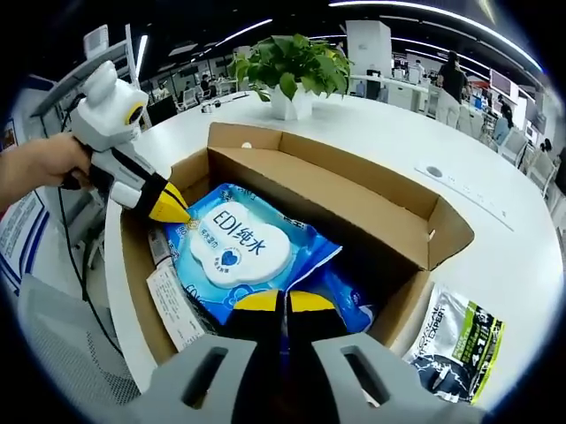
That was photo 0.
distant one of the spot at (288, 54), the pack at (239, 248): The spot at (288, 54).
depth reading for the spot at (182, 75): 426 cm.
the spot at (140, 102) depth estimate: 12 cm.
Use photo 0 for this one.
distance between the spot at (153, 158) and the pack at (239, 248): 60 cm.
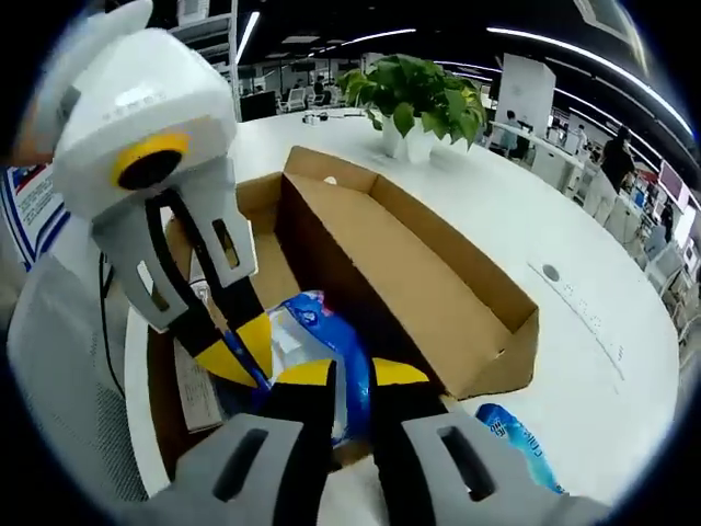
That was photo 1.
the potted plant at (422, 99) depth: 40 cm.
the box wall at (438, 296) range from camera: 17 cm.
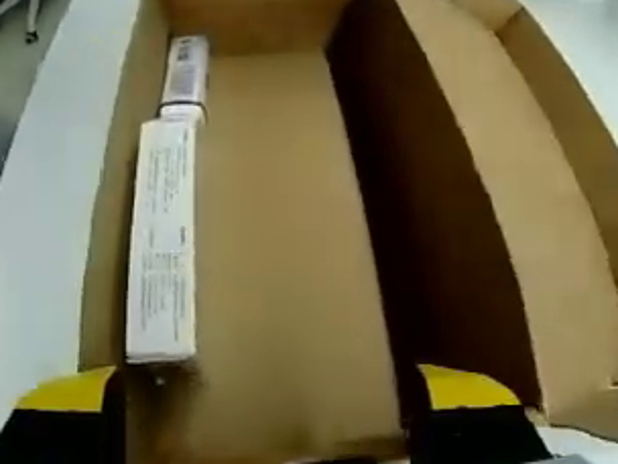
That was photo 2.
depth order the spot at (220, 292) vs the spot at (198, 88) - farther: The spot at (198, 88).
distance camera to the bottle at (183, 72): 26 cm.
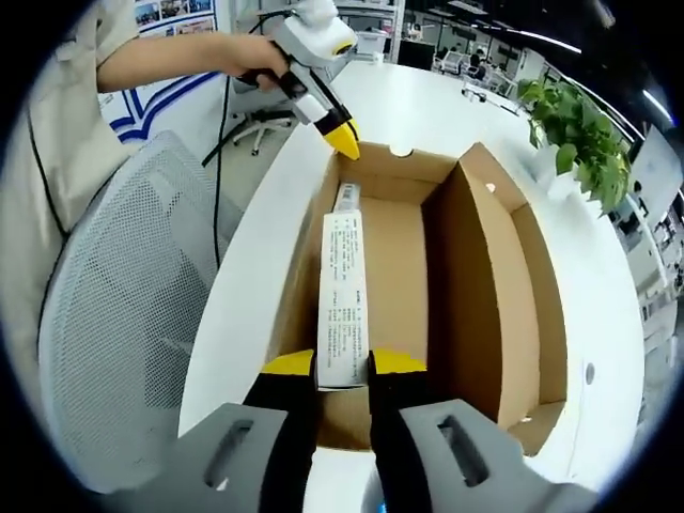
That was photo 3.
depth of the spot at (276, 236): 28 cm.
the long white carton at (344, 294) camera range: 13 cm.
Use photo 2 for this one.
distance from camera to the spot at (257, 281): 23 cm.
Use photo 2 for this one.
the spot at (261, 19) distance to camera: 29 cm.
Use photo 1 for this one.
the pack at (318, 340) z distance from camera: 15 cm.
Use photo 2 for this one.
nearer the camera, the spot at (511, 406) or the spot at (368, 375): The spot at (511, 406).
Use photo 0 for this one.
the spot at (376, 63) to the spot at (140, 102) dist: 562 cm.
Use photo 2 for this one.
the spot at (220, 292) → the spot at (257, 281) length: 2 cm.
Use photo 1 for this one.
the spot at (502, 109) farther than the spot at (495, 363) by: 339 cm.
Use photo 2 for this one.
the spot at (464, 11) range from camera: 30 cm.
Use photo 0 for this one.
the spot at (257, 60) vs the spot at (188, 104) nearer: The spot at (257, 60).
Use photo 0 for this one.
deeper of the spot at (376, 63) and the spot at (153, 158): The spot at (376, 63).
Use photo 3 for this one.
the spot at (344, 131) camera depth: 22 cm.
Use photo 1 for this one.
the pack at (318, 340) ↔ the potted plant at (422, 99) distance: 51 cm.
